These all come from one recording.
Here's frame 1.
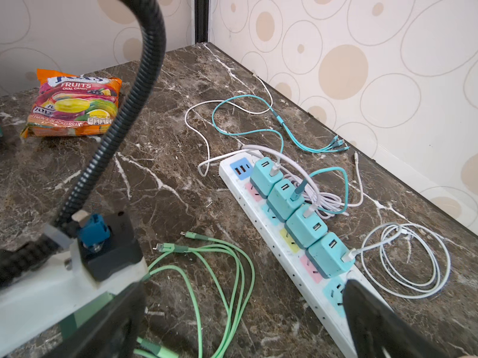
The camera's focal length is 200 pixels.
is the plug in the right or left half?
Right
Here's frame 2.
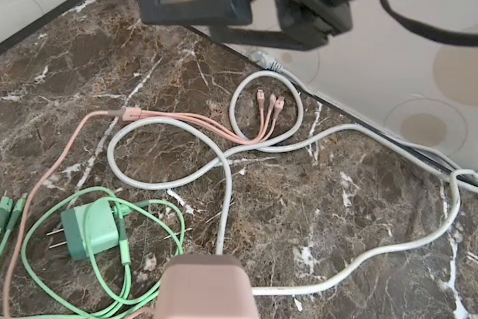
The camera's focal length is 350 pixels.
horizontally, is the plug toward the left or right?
Left
